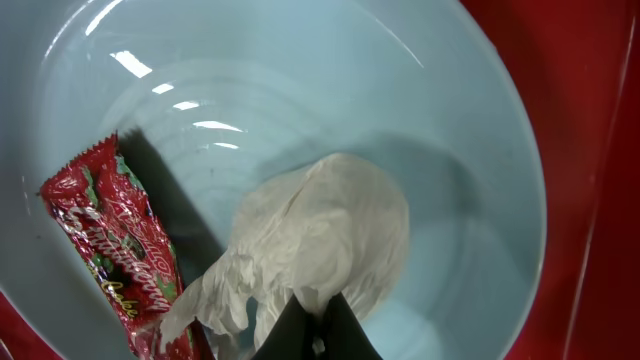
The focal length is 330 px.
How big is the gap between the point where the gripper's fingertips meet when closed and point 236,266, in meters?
0.032

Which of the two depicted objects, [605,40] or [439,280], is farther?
[439,280]

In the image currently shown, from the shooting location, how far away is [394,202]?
0.102 meters

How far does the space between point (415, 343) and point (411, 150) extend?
0.071 meters

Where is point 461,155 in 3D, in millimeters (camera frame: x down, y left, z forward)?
(-7, -41, 91)

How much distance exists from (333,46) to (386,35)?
1.4 centimetres

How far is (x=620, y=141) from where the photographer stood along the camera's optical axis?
85 millimetres

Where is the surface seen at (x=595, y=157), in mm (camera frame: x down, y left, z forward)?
(-6, -76, 87)

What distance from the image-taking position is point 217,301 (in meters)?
0.116

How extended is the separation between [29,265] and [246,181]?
0.098 m

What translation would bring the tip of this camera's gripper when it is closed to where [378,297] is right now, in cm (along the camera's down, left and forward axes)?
(0.6, -2.1, 1.7)

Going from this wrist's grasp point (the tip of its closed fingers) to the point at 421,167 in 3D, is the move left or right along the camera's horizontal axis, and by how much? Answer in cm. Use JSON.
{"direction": "right", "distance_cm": 3.1}

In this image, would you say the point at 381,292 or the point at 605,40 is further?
the point at 381,292

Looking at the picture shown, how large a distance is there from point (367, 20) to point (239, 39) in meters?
0.035

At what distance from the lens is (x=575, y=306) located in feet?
0.340

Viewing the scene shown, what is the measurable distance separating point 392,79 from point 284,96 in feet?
0.100

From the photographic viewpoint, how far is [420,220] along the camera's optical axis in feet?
0.335

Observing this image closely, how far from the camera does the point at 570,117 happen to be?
85mm

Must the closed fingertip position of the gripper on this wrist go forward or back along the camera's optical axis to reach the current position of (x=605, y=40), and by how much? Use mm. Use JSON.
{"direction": "back", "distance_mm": 17}

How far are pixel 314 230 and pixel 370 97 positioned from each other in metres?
0.042

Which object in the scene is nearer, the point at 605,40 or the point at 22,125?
the point at 605,40

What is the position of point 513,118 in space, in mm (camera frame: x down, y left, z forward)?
(-16, -52, 85)

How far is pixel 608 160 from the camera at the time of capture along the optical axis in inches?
3.42

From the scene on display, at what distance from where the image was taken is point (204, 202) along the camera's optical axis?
11.5cm

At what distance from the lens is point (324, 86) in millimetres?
91
